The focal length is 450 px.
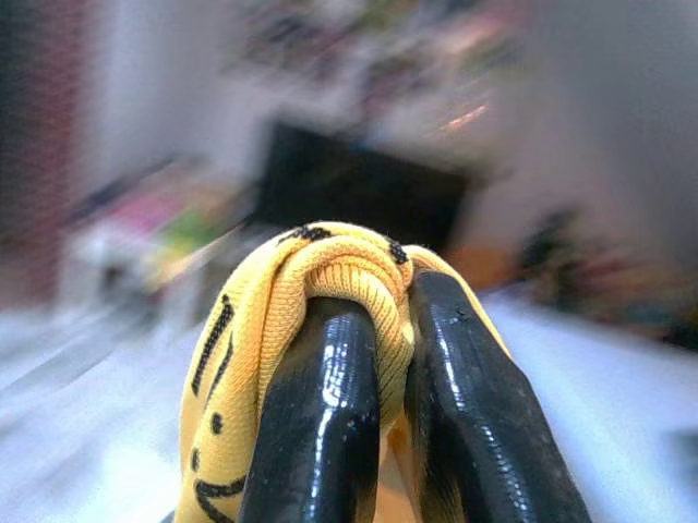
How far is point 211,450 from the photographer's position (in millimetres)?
77

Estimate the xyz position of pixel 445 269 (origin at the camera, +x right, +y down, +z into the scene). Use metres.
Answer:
(0.019, 0.001, 0.091)

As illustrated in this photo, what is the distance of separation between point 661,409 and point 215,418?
1.02m

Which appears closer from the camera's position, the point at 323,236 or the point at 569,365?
the point at 323,236

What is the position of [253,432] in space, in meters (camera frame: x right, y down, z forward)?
(-0.017, 0.029, 0.074)

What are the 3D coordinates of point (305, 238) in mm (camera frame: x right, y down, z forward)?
(-8, -4, 79)

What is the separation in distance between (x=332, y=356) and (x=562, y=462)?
0.111ft

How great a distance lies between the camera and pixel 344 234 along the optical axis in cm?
8.0

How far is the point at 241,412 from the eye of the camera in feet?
0.24

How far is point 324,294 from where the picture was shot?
7.3cm

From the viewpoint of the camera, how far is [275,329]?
0.237 feet

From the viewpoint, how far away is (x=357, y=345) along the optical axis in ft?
0.21

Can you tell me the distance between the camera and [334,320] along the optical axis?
6.7cm

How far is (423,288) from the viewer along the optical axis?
77 millimetres

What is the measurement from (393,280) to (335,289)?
0.036ft

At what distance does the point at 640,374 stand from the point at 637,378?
25 mm

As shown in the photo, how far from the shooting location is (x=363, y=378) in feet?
0.20

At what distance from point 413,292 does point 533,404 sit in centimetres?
2.7
